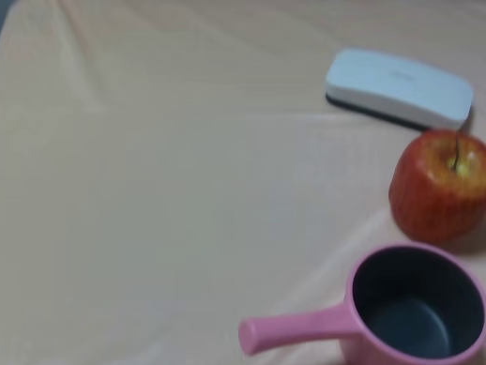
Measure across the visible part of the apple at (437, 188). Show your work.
Actual size: about 8.2 cm
Edges: (437, 130), (437, 242)
Size in the image = 242 - 130 = 112 px
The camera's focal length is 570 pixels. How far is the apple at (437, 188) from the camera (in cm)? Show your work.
Depth = focal length * actual size / size in the image = 570 * 8.2 / 112 = 41.7 cm
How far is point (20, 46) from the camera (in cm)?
57.6
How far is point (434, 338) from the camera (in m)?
0.388
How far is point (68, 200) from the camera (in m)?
0.465
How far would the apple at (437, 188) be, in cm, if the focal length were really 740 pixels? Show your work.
Depth = focal length * actual size / size in the image = 740 * 8.2 / 112 = 54.2 cm
